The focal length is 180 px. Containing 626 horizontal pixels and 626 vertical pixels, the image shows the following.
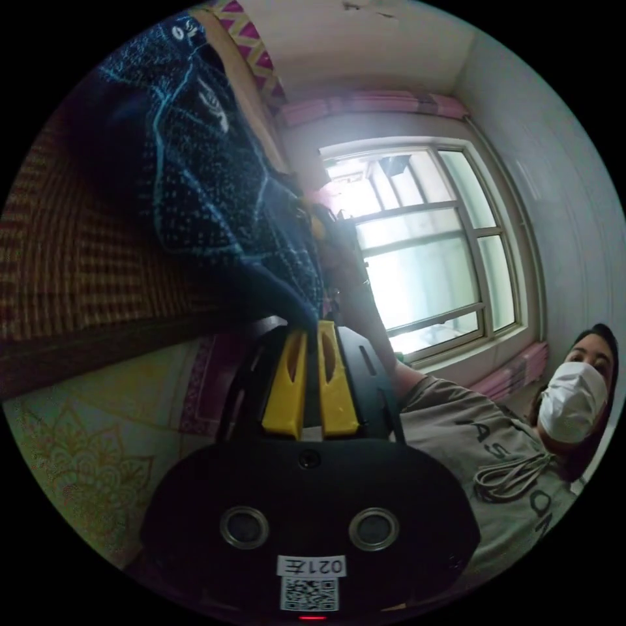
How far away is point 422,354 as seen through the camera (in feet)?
5.881

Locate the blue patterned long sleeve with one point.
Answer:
[195, 175]

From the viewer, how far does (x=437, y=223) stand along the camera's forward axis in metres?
1.566

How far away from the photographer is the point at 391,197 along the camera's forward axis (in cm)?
160.7

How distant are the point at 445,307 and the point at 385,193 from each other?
4.529ft

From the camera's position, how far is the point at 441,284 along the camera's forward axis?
66.77 inches

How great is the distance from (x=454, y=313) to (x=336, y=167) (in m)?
2.027

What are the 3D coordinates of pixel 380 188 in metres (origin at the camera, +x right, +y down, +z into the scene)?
(0.665, -1.383, 1.606)

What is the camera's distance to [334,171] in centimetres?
158.2

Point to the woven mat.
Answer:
(72, 261)

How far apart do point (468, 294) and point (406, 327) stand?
0.865 meters

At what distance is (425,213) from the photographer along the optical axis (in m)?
1.562

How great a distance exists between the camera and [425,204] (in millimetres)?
1520

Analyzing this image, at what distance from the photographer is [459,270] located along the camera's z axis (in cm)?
163.0

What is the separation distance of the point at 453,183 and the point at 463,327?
1.668 metres

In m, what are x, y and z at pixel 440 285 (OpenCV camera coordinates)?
(1.309, -0.363, 1.698)
